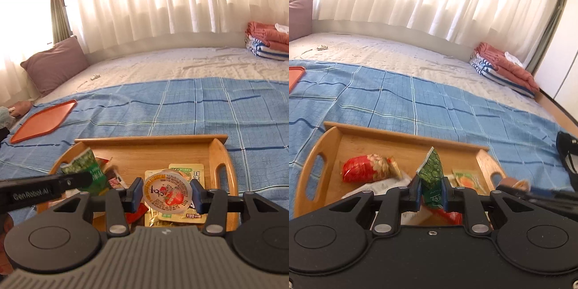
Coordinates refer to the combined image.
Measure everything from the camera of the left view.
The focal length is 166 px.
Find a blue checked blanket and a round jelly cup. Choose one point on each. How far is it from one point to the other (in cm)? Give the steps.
Blue checked blanket: pixel (258, 124), depth ≈ 37.2 cm
Round jelly cup: pixel (168, 193), depth ≈ 12.8 cm
Gap in the image plane ≈ 24.3 cm
Depth gap = 37.2 - 12.8 = 24.4 cm
Total distance = sqrt(gap in the image plane^2 + depth gap^2) = sqrt(24.3^2 + 24.4^2) = 34.4 cm
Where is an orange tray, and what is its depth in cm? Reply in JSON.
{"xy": [44, 121], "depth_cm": 60.0}
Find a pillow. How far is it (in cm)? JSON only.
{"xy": [55, 64], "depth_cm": 105.5}
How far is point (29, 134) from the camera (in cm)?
53.6
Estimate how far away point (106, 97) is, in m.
0.628
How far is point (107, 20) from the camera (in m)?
1.165
